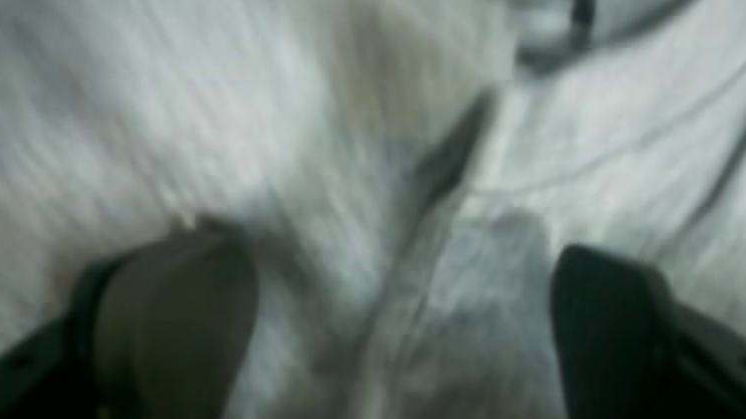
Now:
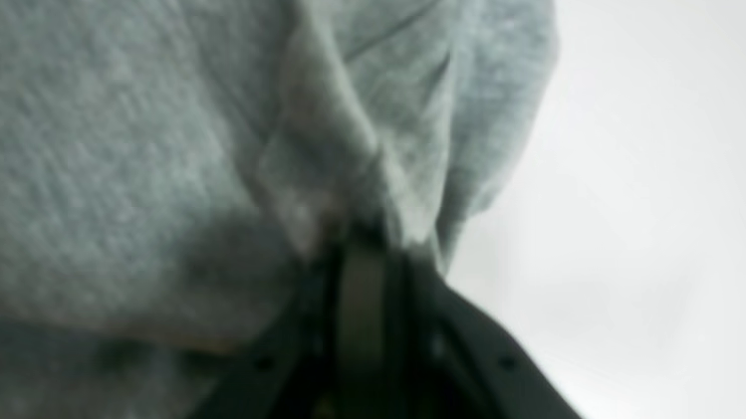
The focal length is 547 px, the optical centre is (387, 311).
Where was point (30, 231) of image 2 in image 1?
out of view
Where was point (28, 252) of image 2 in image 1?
out of view
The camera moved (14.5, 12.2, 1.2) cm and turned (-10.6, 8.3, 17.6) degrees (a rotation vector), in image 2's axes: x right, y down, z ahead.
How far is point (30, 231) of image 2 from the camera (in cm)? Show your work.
Match in image 1: out of view, so can't triangulate
Depth by eye: about 11.0 cm
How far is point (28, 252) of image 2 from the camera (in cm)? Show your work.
Match in image 1: out of view, so can't triangulate
Depth by eye: about 11.1 cm
